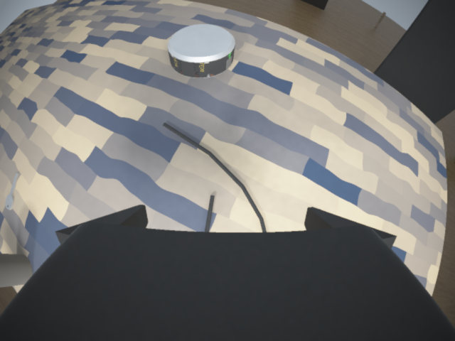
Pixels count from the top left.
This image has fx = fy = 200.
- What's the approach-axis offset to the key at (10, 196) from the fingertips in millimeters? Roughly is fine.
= 47
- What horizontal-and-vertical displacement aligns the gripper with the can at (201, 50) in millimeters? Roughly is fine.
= left 29 and up 123
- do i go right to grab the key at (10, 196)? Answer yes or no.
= No
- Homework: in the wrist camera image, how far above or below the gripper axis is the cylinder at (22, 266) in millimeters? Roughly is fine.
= down 86
